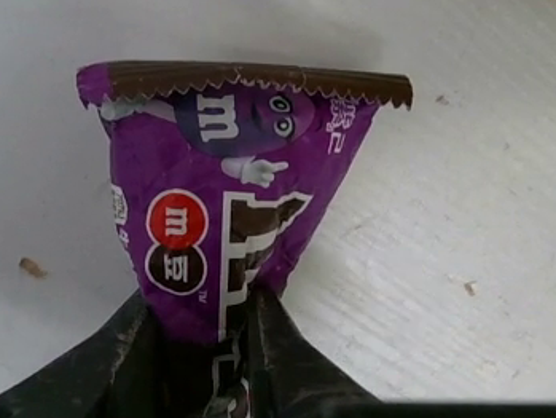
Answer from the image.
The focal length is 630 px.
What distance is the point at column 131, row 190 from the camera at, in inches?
4.7
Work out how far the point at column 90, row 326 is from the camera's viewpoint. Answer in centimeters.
15.4
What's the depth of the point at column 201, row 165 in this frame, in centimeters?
11.9
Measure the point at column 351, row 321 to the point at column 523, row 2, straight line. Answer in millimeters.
81
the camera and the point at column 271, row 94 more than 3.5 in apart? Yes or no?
yes
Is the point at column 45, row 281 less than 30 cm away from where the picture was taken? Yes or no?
yes
